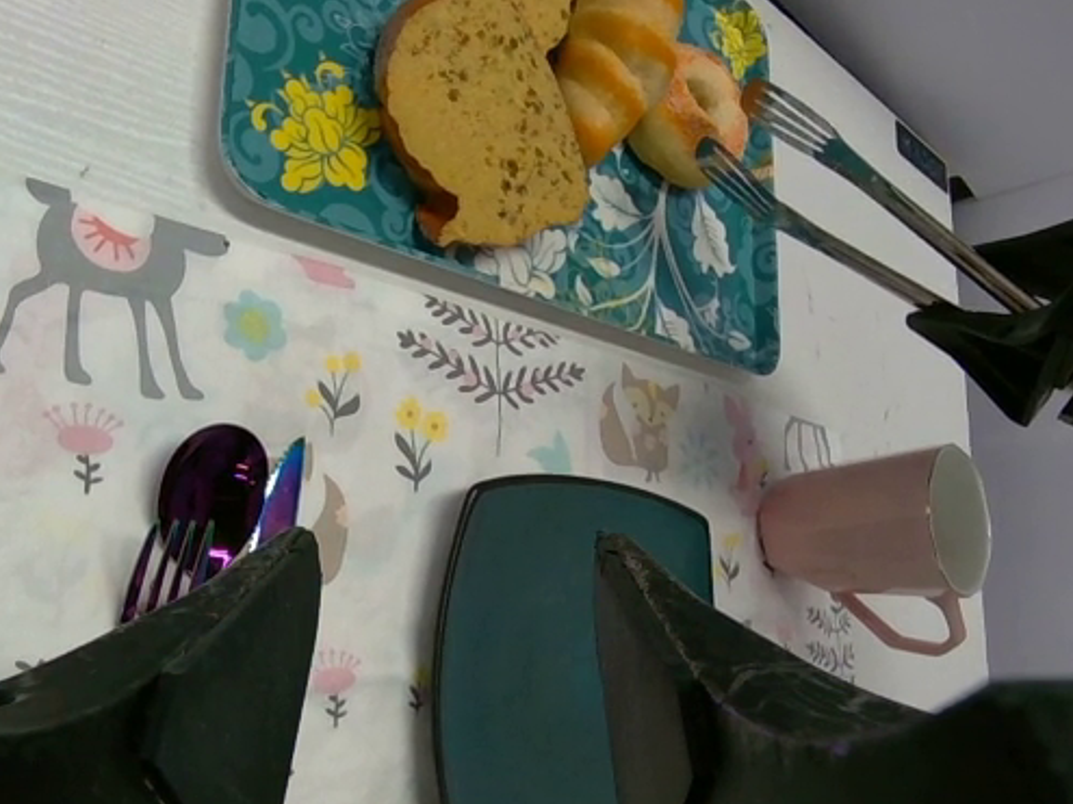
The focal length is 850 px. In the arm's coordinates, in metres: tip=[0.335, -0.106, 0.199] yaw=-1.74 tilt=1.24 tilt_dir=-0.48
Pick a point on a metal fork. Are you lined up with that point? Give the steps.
Metal fork: pixel (185, 549)
Where the gripper would land, going straight down: (108, 600)
Error right in the picture: about 0.018 m
Error up in the picture: about 0.017 m
Picture right, in the arm's axes = (cos(yaw), sin(yaw)) = (cos(-1.74), sin(-1.74)) = (-0.168, -0.986)
Picture up, in the arm's axes = (-sin(yaw), cos(yaw)) = (0.986, -0.168)
Move = error right * picture right + error up * picture up = 0.018 * (-0.168, -0.986) + 0.017 * (0.986, -0.168) = (0.014, -0.021) m
New position = tip + move = (0.335, -0.106) + (0.014, -0.021) = (0.349, -0.127) m
Distance to move = sqrt(0.014^2 + (-0.021)^2) = 0.025 m
Lined up (within 0.02 m)? 0.025 >= 0.02, so no
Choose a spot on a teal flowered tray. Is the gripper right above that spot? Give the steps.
Teal flowered tray: pixel (662, 263)
Where the gripper would land, going straight down: (108, 600)
Error right in the picture: about 0.284 m
Error up in the picture: about 0.209 m
Picture right, in the arm's axes = (cos(yaw), sin(yaw)) = (cos(-1.74), sin(-1.74)) = (-0.168, -0.986)
Picture up, in the arm's axes = (-sin(yaw), cos(yaw)) = (0.986, -0.168)
Move = error right * picture right + error up * picture up = 0.284 * (-0.168, -0.986) + 0.209 * (0.986, -0.168) = (0.158, -0.315) m
New position = tip + move = (0.335, -0.106) + (0.158, -0.315) = (0.493, -0.421) m
Distance to move = sqrt(0.158^2 + (-0.315)^2) = 0.352 m
Lined up (within 0.02 m)? 0.352 >= 0.02, so no
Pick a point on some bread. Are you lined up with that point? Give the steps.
Bread: pixel (473, 120)
Where the gripper would land, going straight down: (108, 600)
Error right in the picture: about 0.115 m
Error up in the picture: about 0.209 m
Picture right, in the arm's axes = (cos(yaw), sin(yaw)) = (cos(-1.74), sin(-1.74)) = (-0.168, -0.986)
Picture up, in the arm's axes = (-sin(yaw), cos(yaw)) = (0.986, -0.168)
Move = error right * picture right + error up * picture up = 0.115 * (-0.168, -0.986) + 0.209 * (0.986, -0.168) = (0.187, -0.149) m
New position = tip + move = (0.335, -0.106) + (0.187, -0.149) = (0.522, -0.255) m
Distance to move = sqrt(0.187^2 + (-0.149)^2) = 0.239 m
Lined up (within 0.02 m)? 0.239 >= 0.02, so no
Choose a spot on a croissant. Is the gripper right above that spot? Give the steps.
Croissant: pixel (614, 68)
Where the gripper would land, going straight down: (108, 600)
Error right in the picture: about 0.193 m
Error up in the picture: about 0.268 m
Picture right, in the arm's axes = (cos(yaw), sin(yaw)) = (cos(-1.74), sin(-1.74)) = (-0.168, -0.986)
Picture up, in the arm's axes = (-sin(yaw), cos(yaw)) = (0.986, -0.168)
Move = error right * picture right + error up * picture up = 0.193 * (-0.168, -0.986) + 0.268 * (0.986, -0.168) = (0.232, -0.235) m
New position = tip + move = (0.335, -0.106) + (0.232, -0.235) = (0.567, -0.341) m
Distance to move = sqrt(0.232^2 + (-0.235)^2) = 0.330 m
Lined up (within 0.02 m)? 0.330 >= 0.02, so no
